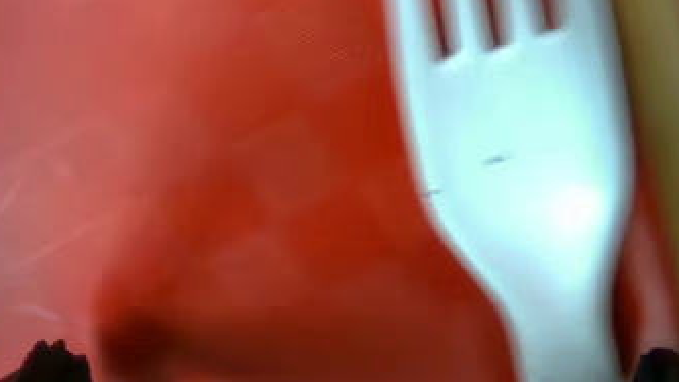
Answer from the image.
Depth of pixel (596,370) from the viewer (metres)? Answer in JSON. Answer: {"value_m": 0.094}
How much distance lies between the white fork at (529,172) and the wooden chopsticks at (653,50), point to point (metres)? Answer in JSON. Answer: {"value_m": 0.021}
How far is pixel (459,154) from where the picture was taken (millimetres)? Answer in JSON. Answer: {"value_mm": 82}
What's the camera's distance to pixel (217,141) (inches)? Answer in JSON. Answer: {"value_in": 3.5}
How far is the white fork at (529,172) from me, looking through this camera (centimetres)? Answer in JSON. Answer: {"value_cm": 8.1}
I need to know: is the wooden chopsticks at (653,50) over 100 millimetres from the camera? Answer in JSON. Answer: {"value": false}
